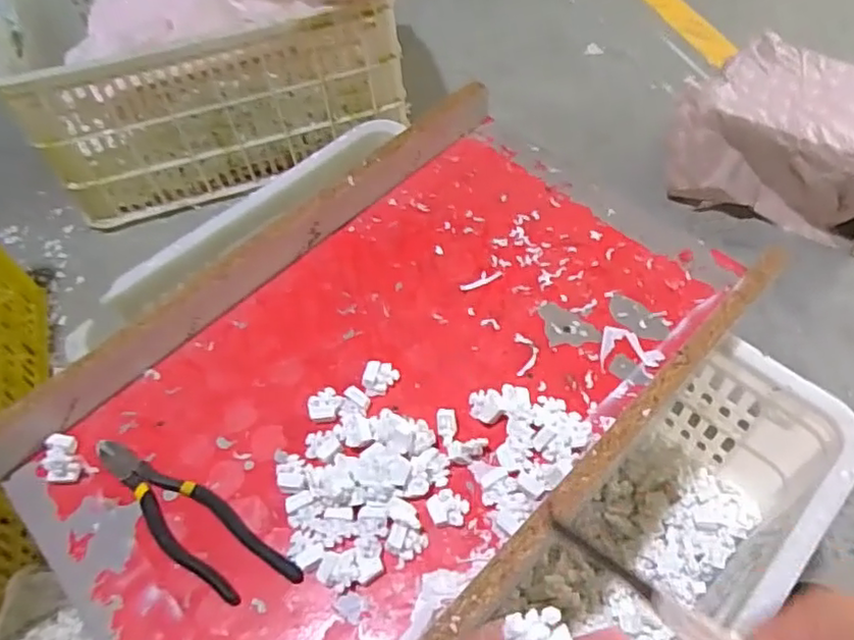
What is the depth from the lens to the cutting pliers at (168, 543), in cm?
50.5
